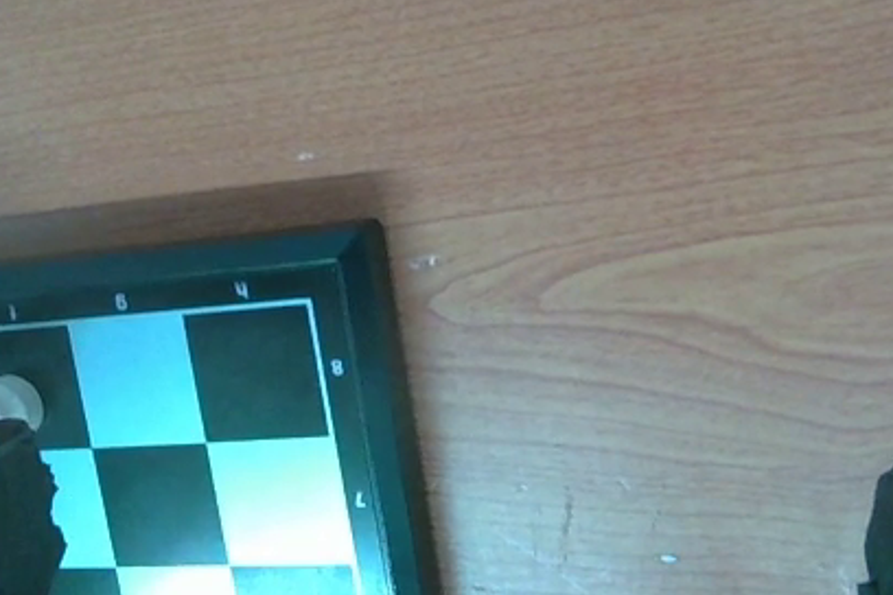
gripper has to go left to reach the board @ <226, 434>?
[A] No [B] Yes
B
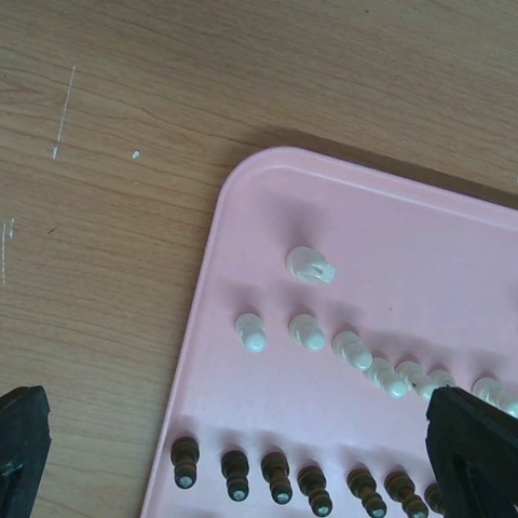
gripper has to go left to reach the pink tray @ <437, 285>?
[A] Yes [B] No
B
